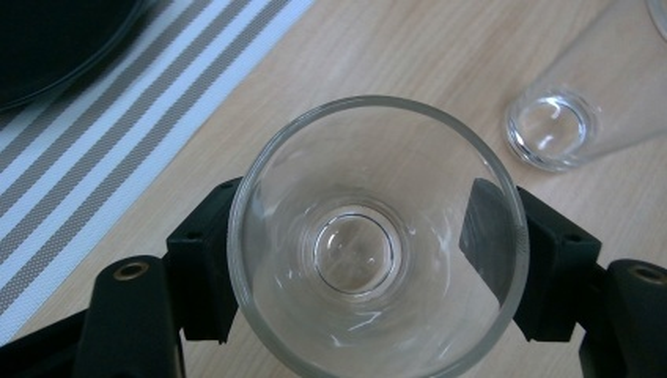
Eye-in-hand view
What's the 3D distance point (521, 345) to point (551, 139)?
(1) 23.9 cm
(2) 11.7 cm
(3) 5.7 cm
(2) 11.7 cm
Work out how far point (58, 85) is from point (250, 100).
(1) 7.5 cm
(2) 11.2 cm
(2) 11.2 cm
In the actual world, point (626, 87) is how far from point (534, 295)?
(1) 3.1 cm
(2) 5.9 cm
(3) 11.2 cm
(3) 11.2 cm
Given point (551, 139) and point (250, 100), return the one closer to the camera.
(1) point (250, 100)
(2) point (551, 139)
(2) point (551, 139)
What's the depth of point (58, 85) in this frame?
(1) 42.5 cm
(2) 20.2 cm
(2) 20.2 cm
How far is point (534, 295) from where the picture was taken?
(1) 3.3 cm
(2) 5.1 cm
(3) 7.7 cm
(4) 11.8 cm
(3) 7.7 cm
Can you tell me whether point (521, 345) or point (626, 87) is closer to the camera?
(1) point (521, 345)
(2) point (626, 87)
(2) point (626, 87)
